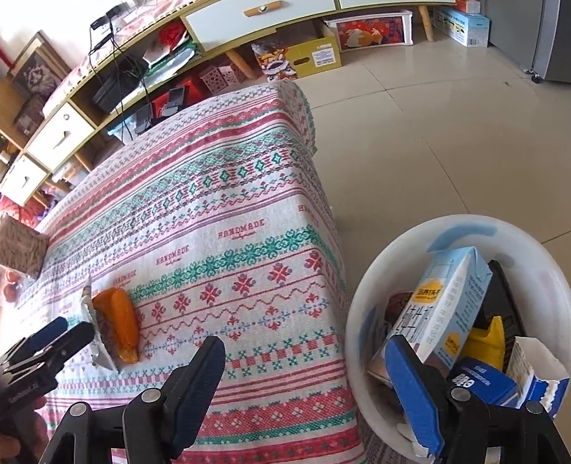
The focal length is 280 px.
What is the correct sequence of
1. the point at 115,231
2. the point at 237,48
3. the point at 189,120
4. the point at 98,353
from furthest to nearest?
the point at 237,48
the point at 189,120
the point at 115,231
the point at 98,353

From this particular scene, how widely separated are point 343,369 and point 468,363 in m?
0.094

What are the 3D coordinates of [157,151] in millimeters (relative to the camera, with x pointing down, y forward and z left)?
(-111, 333, 172)

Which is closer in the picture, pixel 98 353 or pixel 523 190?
pixel 98 353

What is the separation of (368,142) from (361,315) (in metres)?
0.570

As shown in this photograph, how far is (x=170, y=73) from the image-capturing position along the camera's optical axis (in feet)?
2.633

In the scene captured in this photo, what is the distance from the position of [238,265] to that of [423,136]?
2.014 ft

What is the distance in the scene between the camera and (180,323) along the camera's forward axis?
0.201m

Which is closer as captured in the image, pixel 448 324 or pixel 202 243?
pixel 448 324

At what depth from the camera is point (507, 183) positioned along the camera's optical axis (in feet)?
1.576

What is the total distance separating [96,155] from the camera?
115.5 cm

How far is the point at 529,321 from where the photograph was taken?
0.546ft

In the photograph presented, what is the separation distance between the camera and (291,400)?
6.09 inches

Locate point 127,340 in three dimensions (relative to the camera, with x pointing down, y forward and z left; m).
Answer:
(0.089, 0.199, 0.140)

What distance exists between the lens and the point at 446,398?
0.061 metres

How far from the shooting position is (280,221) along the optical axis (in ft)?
0.730

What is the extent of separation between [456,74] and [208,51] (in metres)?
0.843

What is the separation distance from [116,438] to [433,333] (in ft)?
0.577

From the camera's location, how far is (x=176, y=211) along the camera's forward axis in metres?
0.261

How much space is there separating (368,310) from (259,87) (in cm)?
31.1

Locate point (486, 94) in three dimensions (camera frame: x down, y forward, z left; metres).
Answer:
(-0.468, 0.625, -0.616)

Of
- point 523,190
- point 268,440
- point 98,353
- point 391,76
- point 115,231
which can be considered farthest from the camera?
point 391,76

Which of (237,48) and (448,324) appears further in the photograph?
(237,48)
